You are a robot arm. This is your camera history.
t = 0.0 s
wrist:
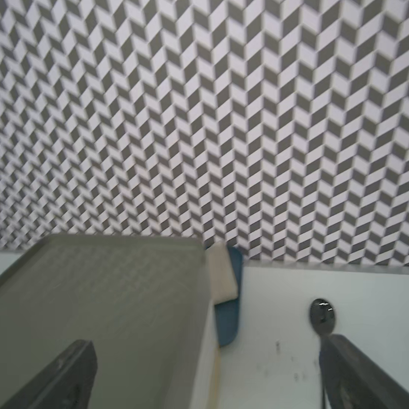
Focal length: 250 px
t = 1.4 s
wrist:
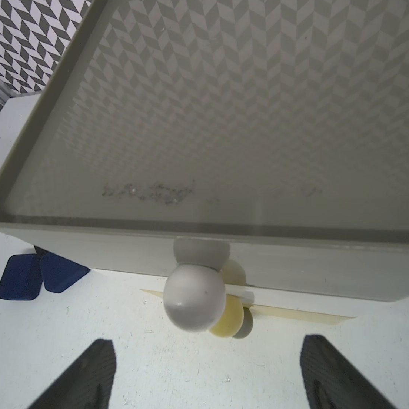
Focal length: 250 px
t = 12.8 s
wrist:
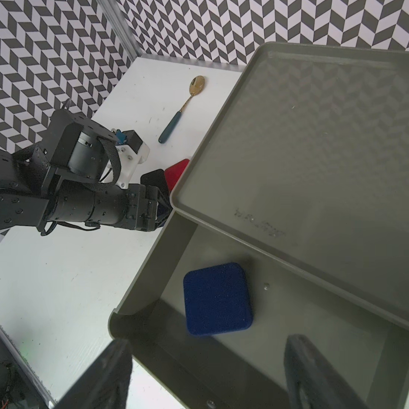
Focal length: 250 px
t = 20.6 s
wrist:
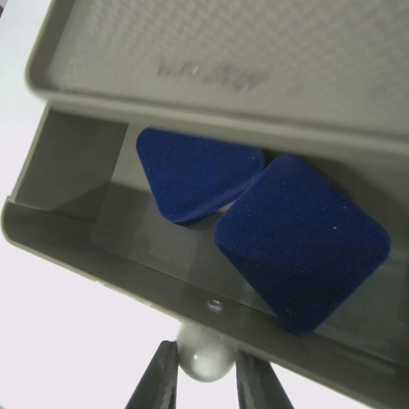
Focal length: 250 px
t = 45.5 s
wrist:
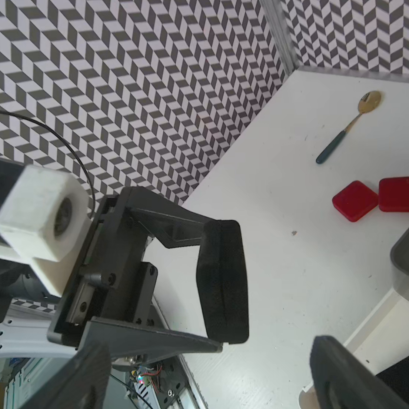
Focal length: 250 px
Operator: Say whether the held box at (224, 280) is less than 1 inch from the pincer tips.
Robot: no
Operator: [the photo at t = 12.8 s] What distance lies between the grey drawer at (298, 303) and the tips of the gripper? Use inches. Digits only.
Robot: 6
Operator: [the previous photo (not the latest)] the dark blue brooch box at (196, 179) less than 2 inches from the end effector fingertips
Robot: no
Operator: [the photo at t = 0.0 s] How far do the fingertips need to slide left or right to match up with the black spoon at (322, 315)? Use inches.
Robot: right by 8
